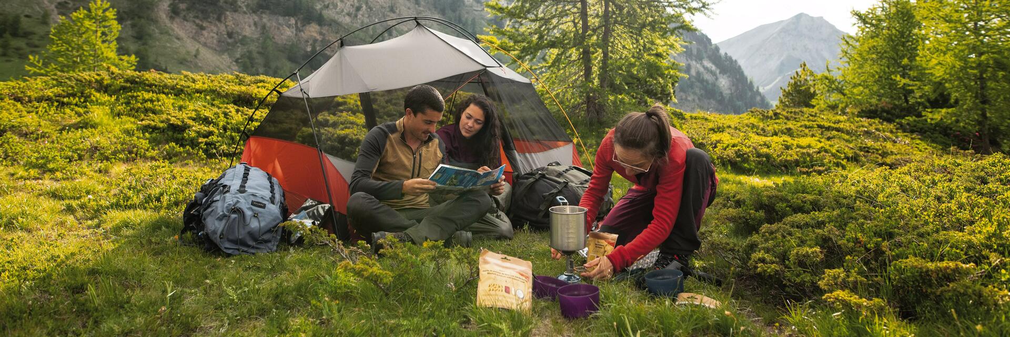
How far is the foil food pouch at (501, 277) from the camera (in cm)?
257.4
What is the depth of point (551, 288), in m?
2.734
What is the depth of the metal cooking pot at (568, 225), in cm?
264.5
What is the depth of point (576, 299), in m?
2.490
